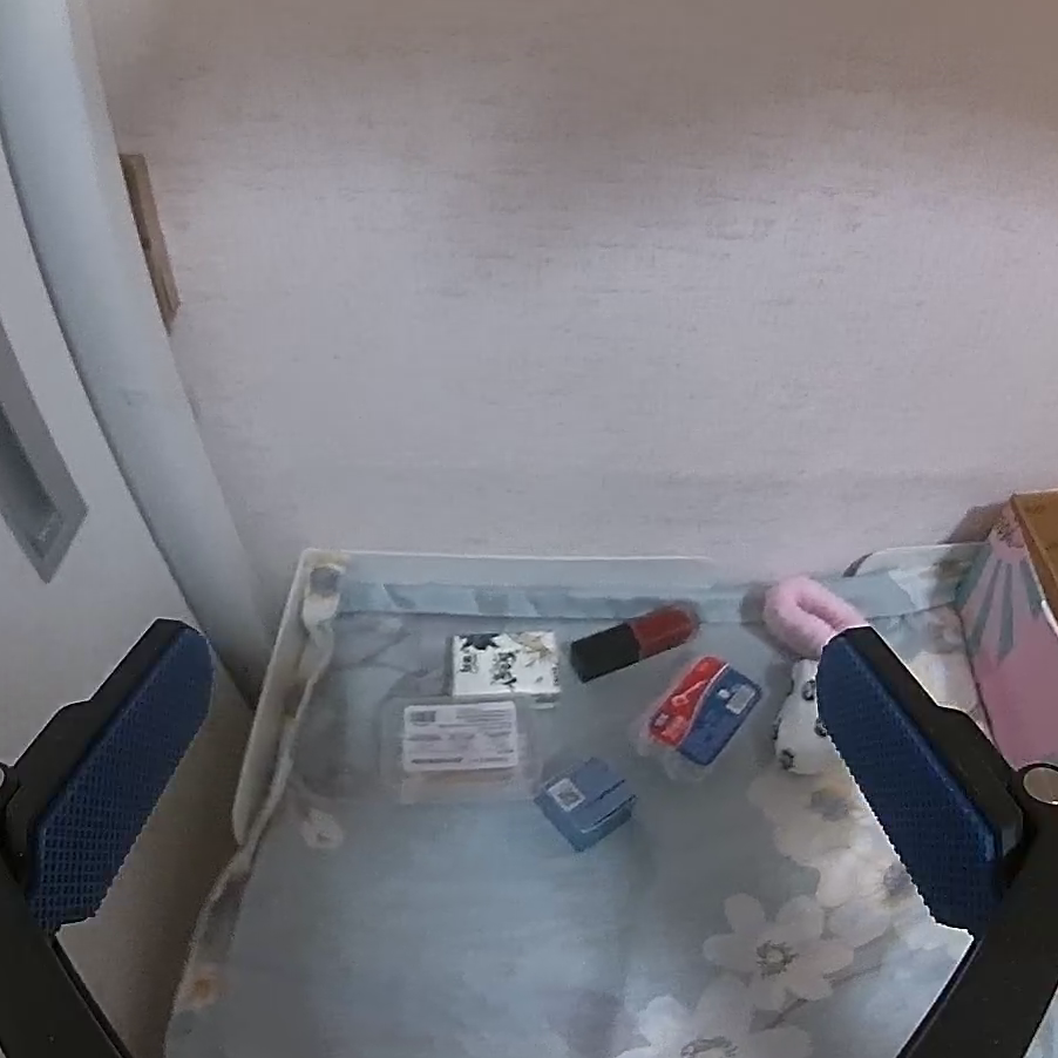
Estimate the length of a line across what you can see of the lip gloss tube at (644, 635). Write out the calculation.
Physical span ≈ 8.2 cm
Edge pixels: (572, 665), (695, 616)
Span in the image = sqrt((695 - 572)^2 + (665 - 616)^2) = 132 px
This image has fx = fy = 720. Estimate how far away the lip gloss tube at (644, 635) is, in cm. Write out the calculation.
Depth = focal length * physical span / span in the image = 720 * 8.2 / 132 = 44.7 cm
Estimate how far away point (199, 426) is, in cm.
37.2
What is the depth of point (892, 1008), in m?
0.273
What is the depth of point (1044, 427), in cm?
33.0
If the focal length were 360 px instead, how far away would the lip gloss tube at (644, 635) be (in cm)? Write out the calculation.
Depth = focal length * physical span / span in the image = 360 * 8.2 / 132 = 22.4 cm
